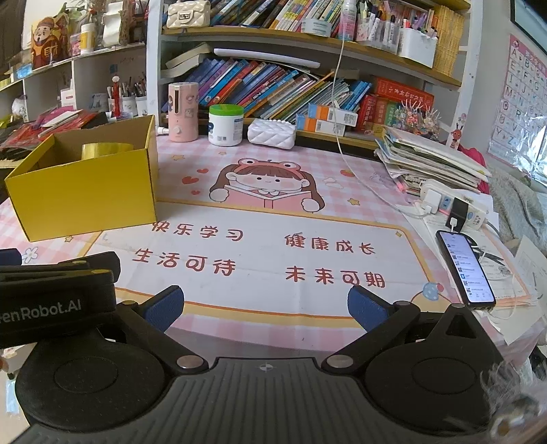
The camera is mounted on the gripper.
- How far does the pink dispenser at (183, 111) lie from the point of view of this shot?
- I'd say 0.603m.
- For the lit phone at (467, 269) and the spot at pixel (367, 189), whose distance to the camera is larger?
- The spot at pixel (367, 189) is farther.
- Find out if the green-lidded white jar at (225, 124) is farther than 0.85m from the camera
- No.
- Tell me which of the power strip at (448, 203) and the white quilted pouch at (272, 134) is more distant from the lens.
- My answer is the white quilted pouch.
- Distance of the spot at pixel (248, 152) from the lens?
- That's 0.622m.
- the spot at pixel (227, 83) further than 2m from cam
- No.
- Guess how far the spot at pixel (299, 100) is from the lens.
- About 0.709m from the camera.
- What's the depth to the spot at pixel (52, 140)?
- Depth: 0.366m.
